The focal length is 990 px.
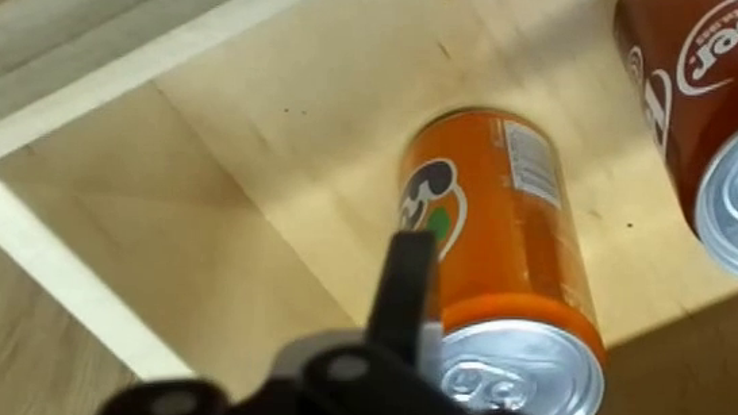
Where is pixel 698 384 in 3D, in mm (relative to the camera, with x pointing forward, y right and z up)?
(408, 140, -76)

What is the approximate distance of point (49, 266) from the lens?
25.8 centimetres

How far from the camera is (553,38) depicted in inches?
12.40

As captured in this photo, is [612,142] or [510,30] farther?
[612,142]

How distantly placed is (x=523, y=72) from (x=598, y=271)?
3.66 inches

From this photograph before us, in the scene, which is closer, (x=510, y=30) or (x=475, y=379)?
(x=475, y=379)

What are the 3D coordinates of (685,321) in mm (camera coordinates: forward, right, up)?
(387, 128, -46)

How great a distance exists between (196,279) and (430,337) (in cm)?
18.1

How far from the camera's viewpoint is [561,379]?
10.23 inches

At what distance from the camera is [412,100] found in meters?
0.331

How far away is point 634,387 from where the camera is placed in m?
0.410

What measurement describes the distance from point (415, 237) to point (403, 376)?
44 mm

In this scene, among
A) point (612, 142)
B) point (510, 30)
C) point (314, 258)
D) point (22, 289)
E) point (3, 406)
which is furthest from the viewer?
point (22, 289)

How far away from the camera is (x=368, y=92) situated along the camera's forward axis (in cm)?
33.0

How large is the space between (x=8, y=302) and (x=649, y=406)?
0.511 m

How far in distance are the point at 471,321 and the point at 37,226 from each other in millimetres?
107

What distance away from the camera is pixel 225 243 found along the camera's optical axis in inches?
12.87

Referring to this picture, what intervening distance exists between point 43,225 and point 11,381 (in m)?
0.455

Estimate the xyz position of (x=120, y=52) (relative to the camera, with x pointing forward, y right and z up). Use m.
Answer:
(0.202, -0.048, 0.031)

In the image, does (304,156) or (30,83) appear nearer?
(30,83)

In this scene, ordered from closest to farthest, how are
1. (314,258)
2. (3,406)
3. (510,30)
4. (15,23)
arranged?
(15,23)
(510,30)
(314,258)
(3,406)

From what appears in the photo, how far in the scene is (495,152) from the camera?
0.307 m

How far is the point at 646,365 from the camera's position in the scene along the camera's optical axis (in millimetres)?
402
